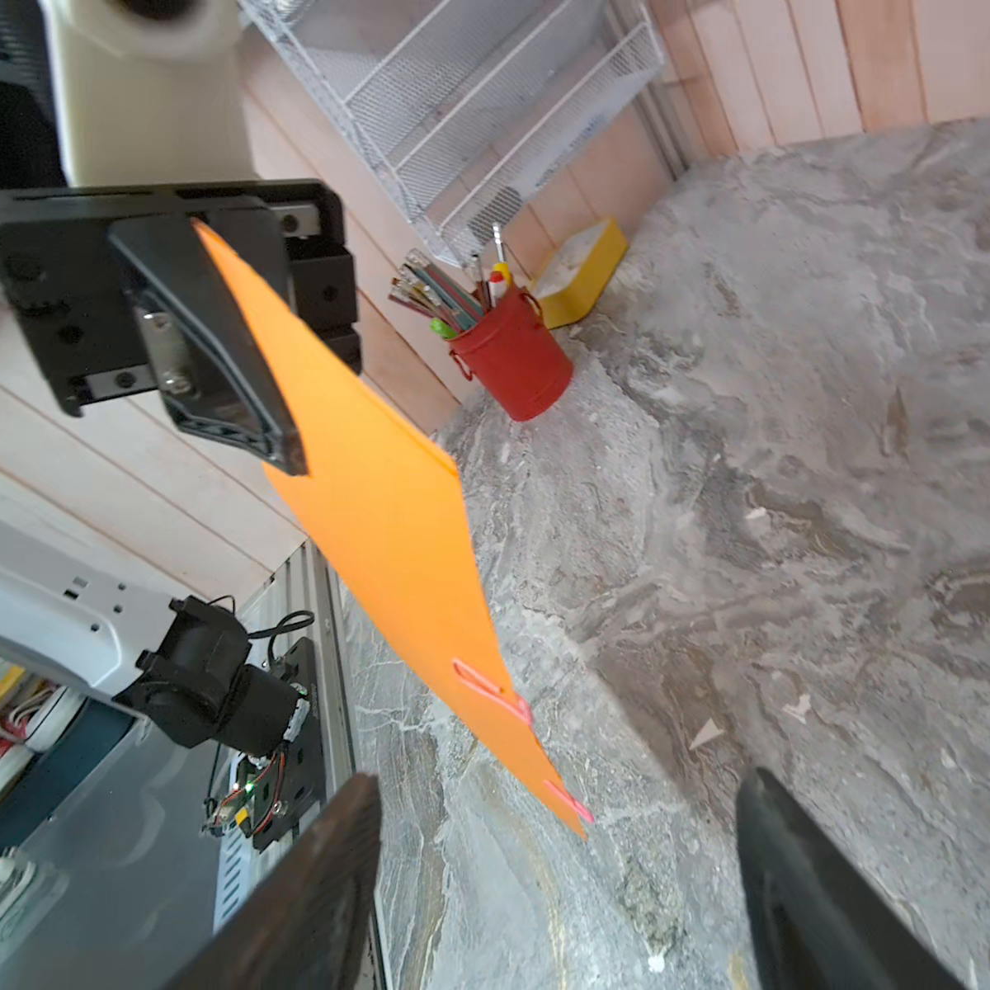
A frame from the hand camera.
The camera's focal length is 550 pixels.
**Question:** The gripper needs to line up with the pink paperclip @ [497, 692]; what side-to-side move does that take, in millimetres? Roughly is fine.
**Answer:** Left: 18 millimetres

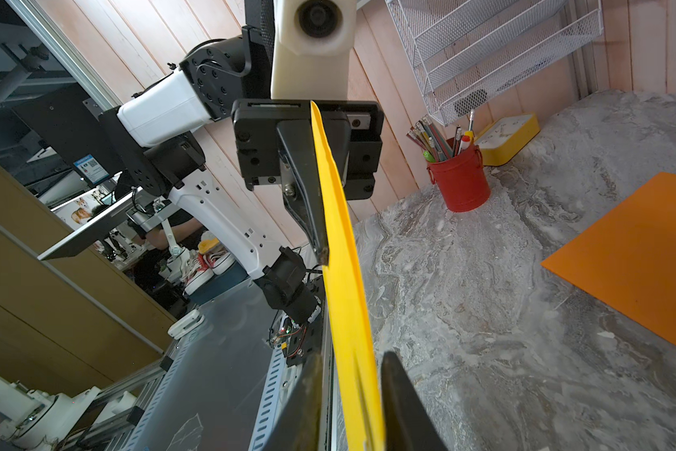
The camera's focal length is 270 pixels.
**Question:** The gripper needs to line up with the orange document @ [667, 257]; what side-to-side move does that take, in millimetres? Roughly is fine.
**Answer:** Right: 350 millimetres

